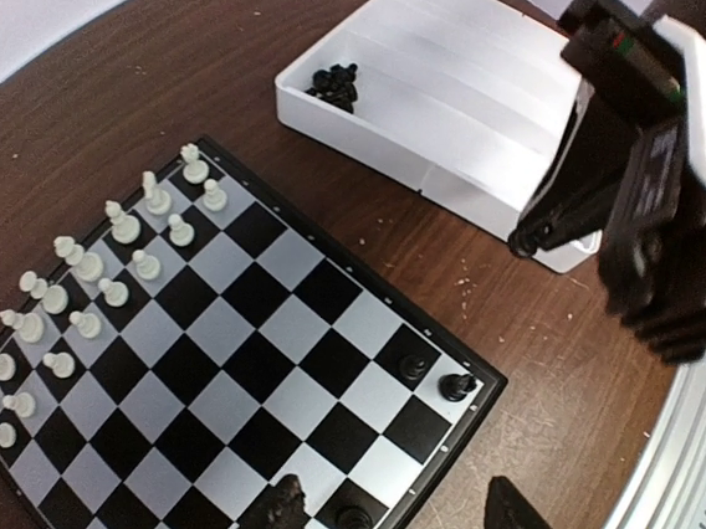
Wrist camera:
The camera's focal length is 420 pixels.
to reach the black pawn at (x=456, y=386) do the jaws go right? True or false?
true
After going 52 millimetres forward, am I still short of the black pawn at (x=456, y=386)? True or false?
true
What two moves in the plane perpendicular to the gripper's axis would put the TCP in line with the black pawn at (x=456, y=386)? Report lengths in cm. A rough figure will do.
right: 4, down: 7
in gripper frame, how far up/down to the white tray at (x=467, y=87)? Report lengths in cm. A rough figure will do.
up: 10
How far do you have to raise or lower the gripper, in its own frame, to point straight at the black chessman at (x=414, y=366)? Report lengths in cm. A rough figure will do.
down: 6
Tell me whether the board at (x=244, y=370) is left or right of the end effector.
left
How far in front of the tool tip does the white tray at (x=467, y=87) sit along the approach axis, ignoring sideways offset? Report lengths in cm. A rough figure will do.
31
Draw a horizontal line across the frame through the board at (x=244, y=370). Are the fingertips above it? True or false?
false
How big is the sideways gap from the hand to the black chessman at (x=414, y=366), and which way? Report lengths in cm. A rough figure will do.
right: 1
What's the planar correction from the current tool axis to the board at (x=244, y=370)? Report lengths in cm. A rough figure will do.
left: 9, down: 6
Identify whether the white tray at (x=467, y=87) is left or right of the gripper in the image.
right
